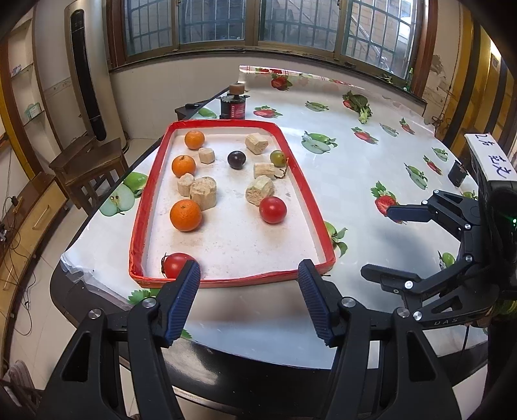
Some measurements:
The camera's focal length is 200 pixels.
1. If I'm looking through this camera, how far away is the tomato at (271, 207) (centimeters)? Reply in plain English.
Looking through the camera, the tomato at (271, 207) is about 22.1 centimeters away.
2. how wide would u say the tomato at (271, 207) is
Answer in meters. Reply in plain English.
For the tomato at (271, 207), the width is 0.032 meters.
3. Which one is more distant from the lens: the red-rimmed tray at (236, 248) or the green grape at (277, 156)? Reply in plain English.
Of the red-rimmed tray at (236, 248) and the green grape at (277, 156), the one sitting further away is the green grape.
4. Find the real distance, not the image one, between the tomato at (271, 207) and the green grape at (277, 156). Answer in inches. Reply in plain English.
The tomato at (271, 207) and the green grape at (277, 156) are 4.5 inches apart.
